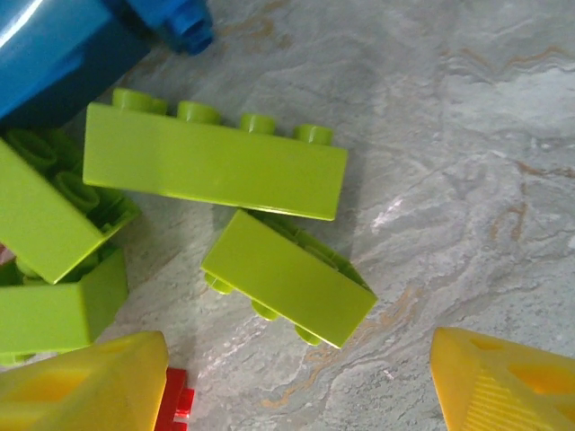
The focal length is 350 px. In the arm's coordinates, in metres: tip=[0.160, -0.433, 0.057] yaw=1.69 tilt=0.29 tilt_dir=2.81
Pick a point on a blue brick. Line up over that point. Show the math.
Blue brick: at (63, 54)
Where the gripper would land: (292, 329)
Offset right in the image ≈ -0.052 m
Offset up in the image ≈ 0.073 m
Image right, in the arm's axes = (cos(yaw), sin(yaw)) = (cos(1.69), sin(1.69)) = (-0.119, 0.993)
Image up, in the arm's axes = (-sin(yaw), cos(yaw)) = (-0.993, -0.119)
Move = offset right × image right + offset up × image up = -0.052 × (-0.119, 0.993) + 0.073 × (-0.993, -0.119) = (-0.066, -0.060) m
New position = tip + move = (0.160, -0.433) + (-0.066, -0.060) = (0.094, -0.493) m
Length of the move = √((-0.066)² + (-0.060)²) = 0.089 m
Lined up already (within 0.02 m)? 0.089 ≥ 0.02, so no
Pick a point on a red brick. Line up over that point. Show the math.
Red brick: at (177, 406)
Where the gripper would land: (292, 329)
Offset right in the image ≈ -0.039 m
Offset up in the image ≈ -0.039 m
Image right, in the arm's axes = (cos(yaw), sin(yaw)) = (cos(1.69), sin(1.69)) = (-0.119, 0.993)
Image up, in the arm's axes = (-sin(yaw), cos(yaw)) = (-0.993, -0.119)
Move = offset right × image right + offset up × image up = -0.039 × (-0.119, 0.993) + (-0.039) × (-0.993, -0.119) = (0.043, -0.034) m
New position = tip + move = (0.160, -0.433) + (0.043, -0.034) = (0.203, -0.467) m
Length of the move = √(0.043² + (-0.034)²) = 0.055 m
Lined up already (within 0.02 m)? 0.055 ≥ 0.02, so no
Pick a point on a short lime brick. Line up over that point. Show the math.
Short lime brick: at (287, 287)
Where the gripper would land: (292, 329)
Offset right in the image ≈ -0.001 m
Offset up in the image ≈ 0.012 m
Image right, in the arm's axes = (cos(yaw), sin(yaw)) = (cos(1.69), sin(1.69)) = (-0.119, 0.993)
Image up, in the arm's axes = (-sin(yaw), cos(yaw)) = (-0.993, -0.119)
Move = offset right × image right + offset up × image up = -0.001 × (-0.119, 0.993) + 0.012 × (-0.993, -0.119) = (-0.012, -0.002) m
New position = tip + move = (0.160, -0.433) + (-0.012, -0.002) = (0.148, -0.435) m
Length of the move = √((-0.012)² + (-0.002)²) = 0.012 m
Lined up already (within 0.02 m)? 0.012 < 0.02, so yes
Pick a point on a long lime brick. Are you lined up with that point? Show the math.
Long lime brick: at (216, 166)
Where the gripper would land: (292, 329)
Offset right in the image ≈ -0.020 m
Offset up in the image ≈ 0.047 m
Image right, in the arm's axes = (cos(yaw), sin(yaw)) = (cos(1.69), sin(1.69)) = (-0.119, 0.993)
Image up, in the arm's axes = (-sin(yaw), cos(yaw)) = (-0.993, -0.119)
Move = offset right × image right + offset up × image up = -0.020 × (-0.119, 0.993) + 0.047 × (-0.993, -0.119) = (-0.044, -0.025) m
New position = tip + move = (0.160, -0.433) + (-0.044, -0.025) = (0.116, -0.458) m
Length of the move = √((-0.044)² + (-0.025)²) = 0.051 m
Lined up (within 0.02 m)? 0.051 ≥ 0.02, so no
